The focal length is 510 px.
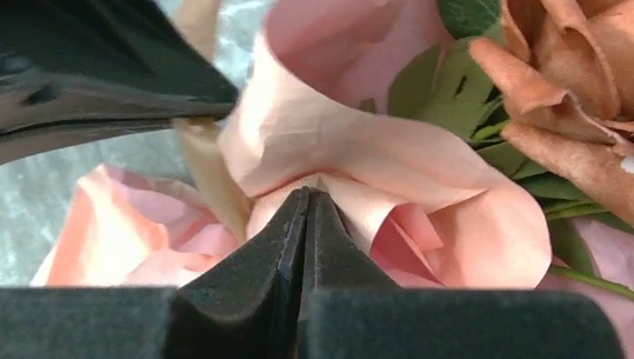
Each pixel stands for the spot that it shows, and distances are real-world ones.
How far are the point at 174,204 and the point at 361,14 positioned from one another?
11.6 centimetres

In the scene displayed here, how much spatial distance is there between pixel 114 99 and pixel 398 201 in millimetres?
83

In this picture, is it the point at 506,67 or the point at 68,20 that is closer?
the point at 506,67

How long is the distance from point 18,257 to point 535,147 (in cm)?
31.9

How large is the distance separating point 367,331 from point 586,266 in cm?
14.9

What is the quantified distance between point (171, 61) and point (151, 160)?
0.11 meters

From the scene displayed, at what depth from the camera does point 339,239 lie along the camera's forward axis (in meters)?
0.10

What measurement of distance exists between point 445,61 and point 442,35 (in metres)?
0.01

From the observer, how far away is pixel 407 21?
166 mm

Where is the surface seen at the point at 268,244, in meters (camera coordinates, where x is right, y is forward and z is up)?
(-0.009, 0.101, -0.012)

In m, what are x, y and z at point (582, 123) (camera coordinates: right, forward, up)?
(0.054, 0.102, 0.012)

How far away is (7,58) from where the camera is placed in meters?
0.11

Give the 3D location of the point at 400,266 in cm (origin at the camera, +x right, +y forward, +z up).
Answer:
(2.3, 14.0, -2.3)

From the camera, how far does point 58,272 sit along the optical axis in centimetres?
25.3

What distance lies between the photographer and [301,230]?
111 millimetres

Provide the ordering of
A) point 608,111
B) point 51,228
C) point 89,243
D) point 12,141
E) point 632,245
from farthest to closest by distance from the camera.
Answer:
point 51,228 > point 89,243 > point 632,245 > point 12,141 > point 608,111

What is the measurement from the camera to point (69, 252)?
0.25 m

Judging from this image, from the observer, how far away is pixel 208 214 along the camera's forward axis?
0.701 ft

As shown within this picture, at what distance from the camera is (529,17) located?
12.1cm

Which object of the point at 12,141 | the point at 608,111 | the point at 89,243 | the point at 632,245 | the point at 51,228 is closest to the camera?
the point at 608,111

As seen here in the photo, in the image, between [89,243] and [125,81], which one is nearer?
[125,81]

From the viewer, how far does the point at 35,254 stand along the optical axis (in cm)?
31.4

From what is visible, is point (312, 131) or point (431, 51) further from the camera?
point (431, 51)
